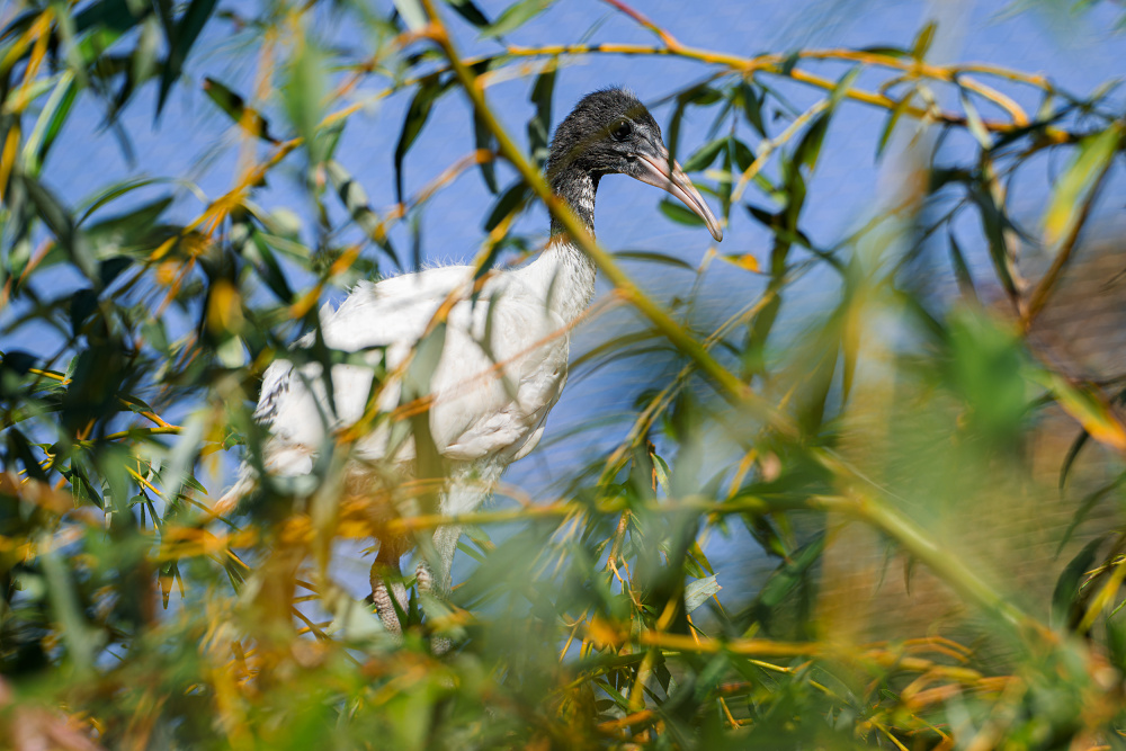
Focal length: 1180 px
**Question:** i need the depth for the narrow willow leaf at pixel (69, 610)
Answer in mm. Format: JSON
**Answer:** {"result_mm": 657}

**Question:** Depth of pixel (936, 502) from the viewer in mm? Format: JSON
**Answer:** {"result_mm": 649}

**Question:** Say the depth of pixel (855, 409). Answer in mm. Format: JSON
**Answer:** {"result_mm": 726}

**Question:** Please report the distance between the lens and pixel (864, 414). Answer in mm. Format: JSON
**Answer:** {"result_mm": 721}

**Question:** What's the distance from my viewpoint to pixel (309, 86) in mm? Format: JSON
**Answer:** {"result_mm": 636}

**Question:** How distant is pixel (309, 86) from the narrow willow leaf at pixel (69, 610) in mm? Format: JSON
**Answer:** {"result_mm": 318}

